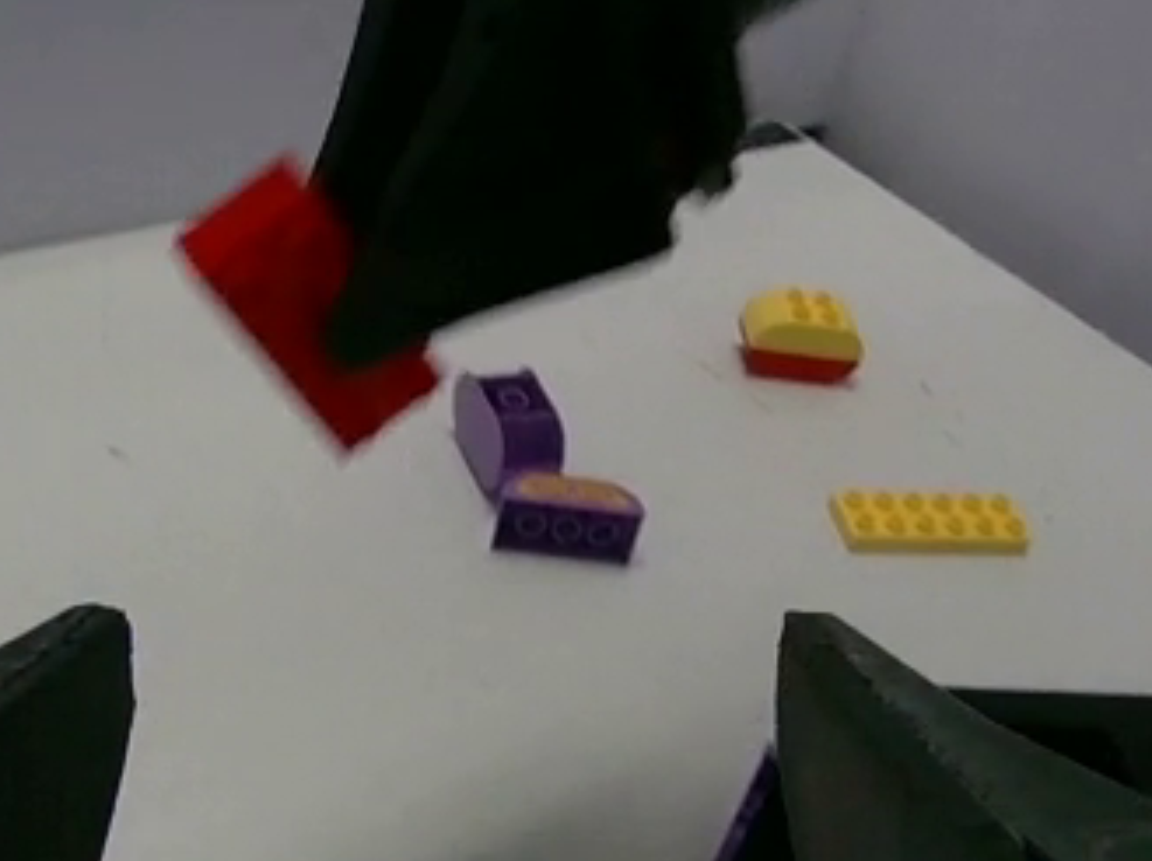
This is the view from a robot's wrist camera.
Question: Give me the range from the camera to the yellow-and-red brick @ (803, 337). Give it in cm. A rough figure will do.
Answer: 73 cm

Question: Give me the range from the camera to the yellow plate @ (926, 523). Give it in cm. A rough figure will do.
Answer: 66 cm

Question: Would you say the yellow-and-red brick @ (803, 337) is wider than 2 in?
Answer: yes

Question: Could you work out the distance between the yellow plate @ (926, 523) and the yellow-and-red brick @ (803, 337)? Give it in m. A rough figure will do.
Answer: 0.13 m

